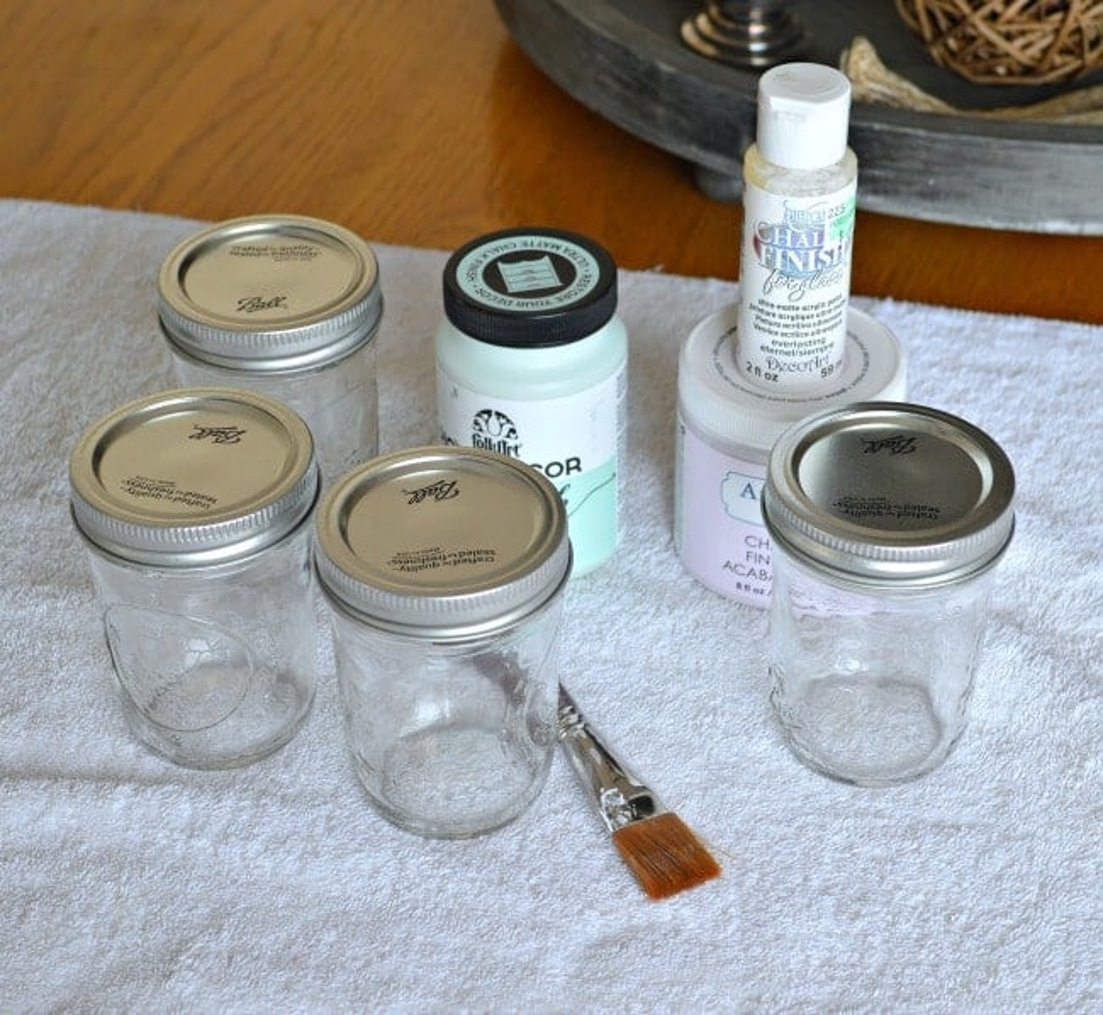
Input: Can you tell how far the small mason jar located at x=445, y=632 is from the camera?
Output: 787 millimeters
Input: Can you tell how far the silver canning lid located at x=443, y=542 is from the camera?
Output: 809 millimeters
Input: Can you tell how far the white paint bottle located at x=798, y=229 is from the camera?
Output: 852 millimeters
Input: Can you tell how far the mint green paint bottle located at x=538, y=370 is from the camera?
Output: 875 millimeters
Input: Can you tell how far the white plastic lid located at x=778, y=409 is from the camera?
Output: 875 millimeters
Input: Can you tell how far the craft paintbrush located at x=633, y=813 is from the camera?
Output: 827 millimeters
